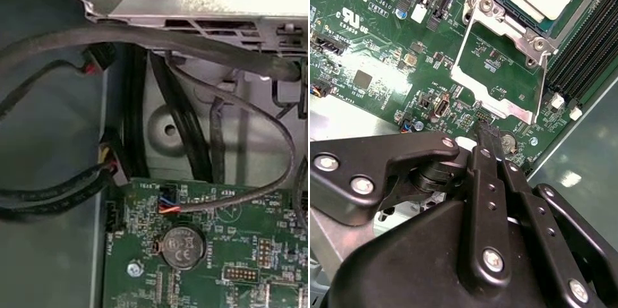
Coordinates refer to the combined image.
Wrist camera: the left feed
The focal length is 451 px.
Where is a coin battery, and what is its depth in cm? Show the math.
Position in the image: (181, 247)
Edge pixels: (161, 247), (205, 247)
Span in pixels = 205 - 161 = 44 px
Actual span ≈ 2.1 cm
Distance from the camera = focal length * actual span / span in pixels = 451 * 2.1 / 44 = 21.5 cm
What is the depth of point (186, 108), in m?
0.220
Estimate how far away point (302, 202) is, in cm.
20.6
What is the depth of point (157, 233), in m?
0.216
